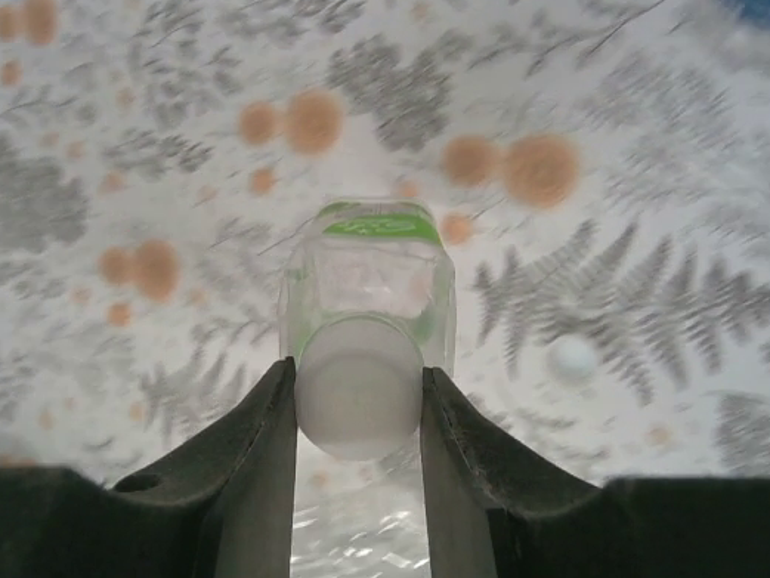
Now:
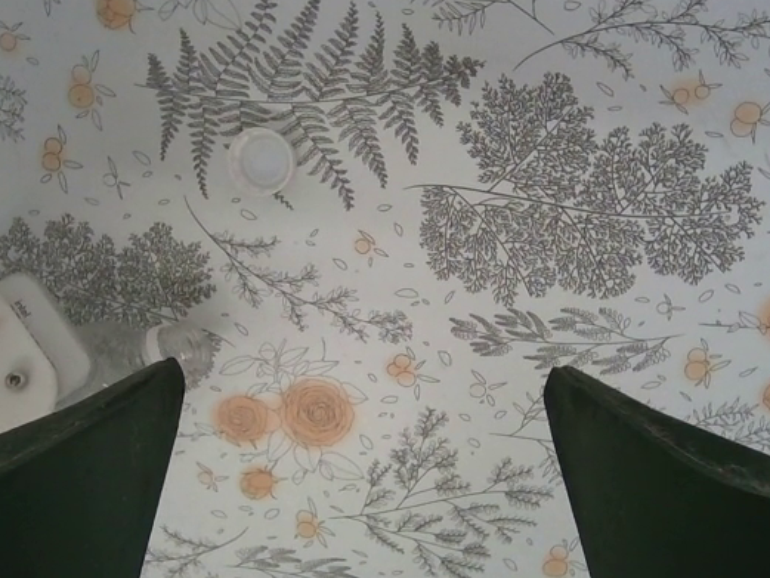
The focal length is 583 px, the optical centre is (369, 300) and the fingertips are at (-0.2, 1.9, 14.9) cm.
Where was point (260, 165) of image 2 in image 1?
[568, 361]
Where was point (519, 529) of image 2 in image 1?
out of view
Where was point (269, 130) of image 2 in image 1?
[579, 334]
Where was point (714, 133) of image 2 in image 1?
out of view
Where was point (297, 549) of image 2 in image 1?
out of view
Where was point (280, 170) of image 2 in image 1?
[585, 368]
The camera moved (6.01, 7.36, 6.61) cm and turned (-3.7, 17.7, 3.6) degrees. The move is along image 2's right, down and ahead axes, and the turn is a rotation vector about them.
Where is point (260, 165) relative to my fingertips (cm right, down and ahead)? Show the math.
Match in image 1: (568, 361)
Lens distortion: small
Without the rotation = (568, 361) rotated by (3.7, -17.7, -3.6) degrees = (382, 314)
Parallax in y = 314 - 165 = 149 px
Pixels from centre = 314 - 300 = 14 px
Depth = (focal length · move down - pixels from centre · move ahead) / parallax = (583 · 7.36 - 14 · 6.61) / 149 = (4290.88 - 92.54) / 149 = 4198.34 / 149 = 28.2 cm
Right of the camera = (x - centre x) · depth / focal length = (260 - 369) · 28.2 / 583 = -5.3 cm
Down from the camera = (y - centre y) · depth / focal length = (165 - 300) · 28.2 / 583 = -6.5 cm
Offset = (right, down, depth) - fingertips = (-5.3, -6.5, 28.2) - (-0.2, 1.9, 14.9) = (-5.1, -8.4, 13.3) cm
Would closing now pinch that exact spot? no
